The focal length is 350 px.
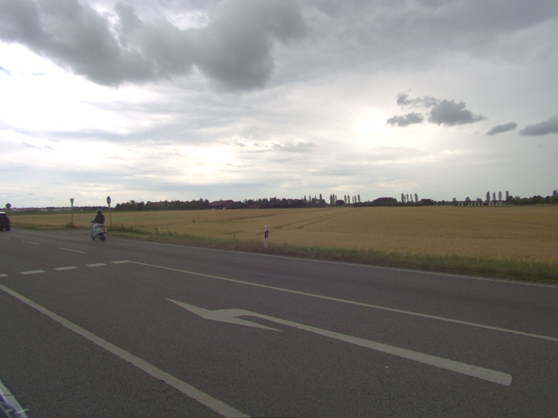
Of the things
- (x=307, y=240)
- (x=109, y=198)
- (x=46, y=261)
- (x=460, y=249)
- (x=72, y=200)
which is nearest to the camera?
(x=46, y=261)

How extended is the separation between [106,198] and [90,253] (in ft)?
49.4

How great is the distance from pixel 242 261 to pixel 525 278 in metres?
7.16

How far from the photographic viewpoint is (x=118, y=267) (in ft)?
31.4

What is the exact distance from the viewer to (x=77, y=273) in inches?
335

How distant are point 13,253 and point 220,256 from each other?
318 inches

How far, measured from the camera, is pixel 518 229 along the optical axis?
28769 millimetres

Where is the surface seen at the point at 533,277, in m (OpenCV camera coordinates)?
(5.60, 1.48, 7.83)

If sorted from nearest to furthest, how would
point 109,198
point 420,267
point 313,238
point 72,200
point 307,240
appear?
point 420,267 < point 307,240 < point 313,238 < point 109,198 < point 72,200

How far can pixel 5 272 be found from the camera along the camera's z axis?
8767mm

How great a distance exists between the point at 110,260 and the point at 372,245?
10.9 meters

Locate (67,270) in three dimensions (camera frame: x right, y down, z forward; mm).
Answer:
(-5531, 1568, 8973)

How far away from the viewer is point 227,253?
500 inches

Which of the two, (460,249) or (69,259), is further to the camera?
(460,249)

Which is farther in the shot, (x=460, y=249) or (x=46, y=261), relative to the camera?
(x=460, y=249)

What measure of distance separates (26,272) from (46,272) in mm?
437

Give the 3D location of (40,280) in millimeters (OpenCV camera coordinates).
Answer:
(-5321, 1564, 7628)

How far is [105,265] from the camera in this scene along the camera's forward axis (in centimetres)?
980

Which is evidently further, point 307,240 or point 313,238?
point 313,238

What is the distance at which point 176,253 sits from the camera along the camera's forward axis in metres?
13.2

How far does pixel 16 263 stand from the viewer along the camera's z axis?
10428 millimetres

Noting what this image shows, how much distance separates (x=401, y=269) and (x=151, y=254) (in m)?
8.49

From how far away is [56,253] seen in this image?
43.3 feet
